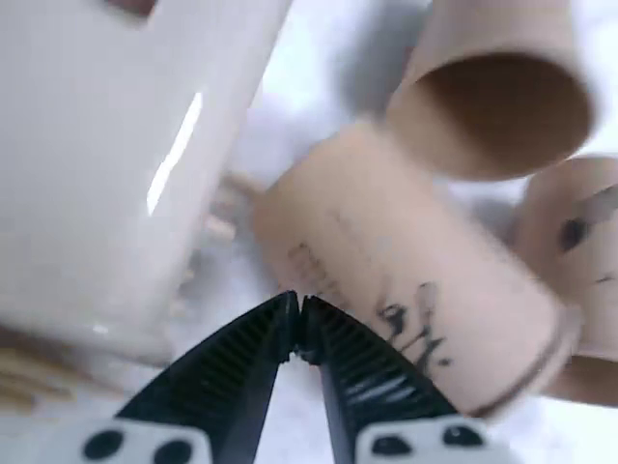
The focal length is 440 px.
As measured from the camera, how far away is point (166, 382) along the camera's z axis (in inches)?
3.57

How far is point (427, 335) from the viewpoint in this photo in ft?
0.392

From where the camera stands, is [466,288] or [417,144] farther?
[417,144]

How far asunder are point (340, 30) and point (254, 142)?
7.3 centimetres

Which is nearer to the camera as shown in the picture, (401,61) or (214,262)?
(214,262)

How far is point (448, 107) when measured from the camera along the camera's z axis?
0.691ft

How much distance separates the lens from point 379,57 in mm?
209

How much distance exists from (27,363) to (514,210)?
21.5 centimetres

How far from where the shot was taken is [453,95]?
0.699 ft

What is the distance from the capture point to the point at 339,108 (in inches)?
7.68

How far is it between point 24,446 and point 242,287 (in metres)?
0.082

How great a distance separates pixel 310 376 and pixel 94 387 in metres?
0.074

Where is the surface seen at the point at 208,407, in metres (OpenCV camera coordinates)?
(-0.018, 0.035, 0.085)

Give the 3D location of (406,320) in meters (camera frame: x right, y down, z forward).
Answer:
(0.028, 0.026, 0.121)

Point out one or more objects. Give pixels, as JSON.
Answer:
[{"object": "basket wall", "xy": [107, 145]}]

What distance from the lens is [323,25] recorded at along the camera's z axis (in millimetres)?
202

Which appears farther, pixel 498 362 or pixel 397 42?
pixel 397 42

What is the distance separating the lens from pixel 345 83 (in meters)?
0.199
